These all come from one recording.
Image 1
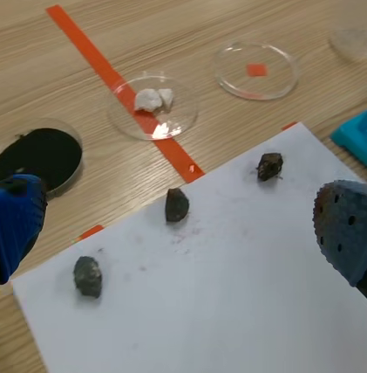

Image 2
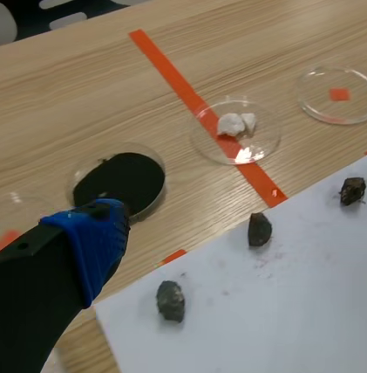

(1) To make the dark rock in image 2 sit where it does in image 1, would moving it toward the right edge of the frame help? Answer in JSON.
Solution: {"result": "no"}
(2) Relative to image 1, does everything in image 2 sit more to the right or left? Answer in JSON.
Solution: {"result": "right"}
